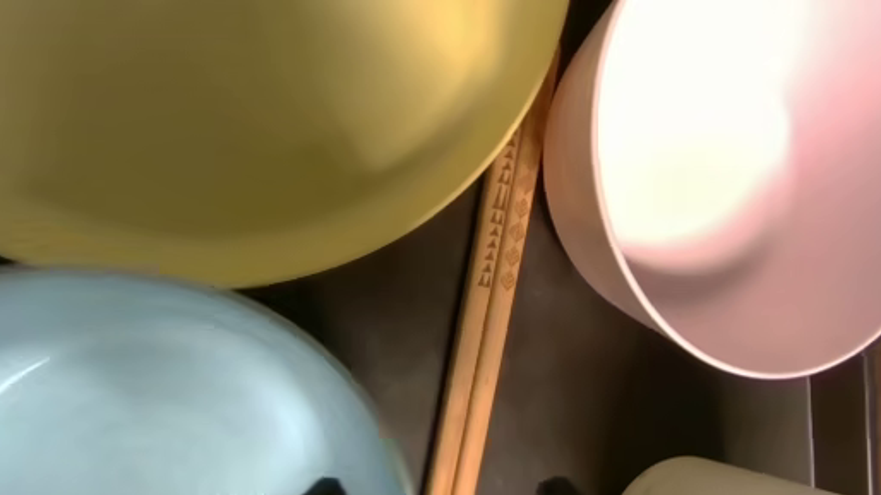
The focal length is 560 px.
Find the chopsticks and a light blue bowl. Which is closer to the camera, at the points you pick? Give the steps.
Chopsticks: at (491, 292), depth ~ 16.3 cm
Light blue bowl: at (108, 446), depth ~ 13.8 cm
Compare the depths: 13.8 < 16.3
Closer: light blue bowl
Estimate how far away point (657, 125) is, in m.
0.176
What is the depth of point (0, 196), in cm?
12.2
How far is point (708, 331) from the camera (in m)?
0.159
